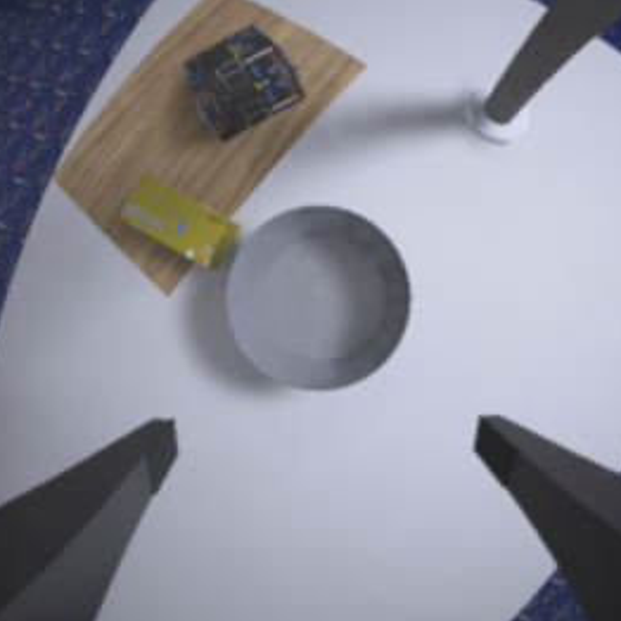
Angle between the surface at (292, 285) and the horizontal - 0°
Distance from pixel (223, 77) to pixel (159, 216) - 20.6 cm
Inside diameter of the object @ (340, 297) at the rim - 20.0 cm
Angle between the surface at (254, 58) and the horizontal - 27°
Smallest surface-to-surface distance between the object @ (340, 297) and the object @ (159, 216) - 4.4 cm
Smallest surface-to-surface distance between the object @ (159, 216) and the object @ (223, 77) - 9.3 cm
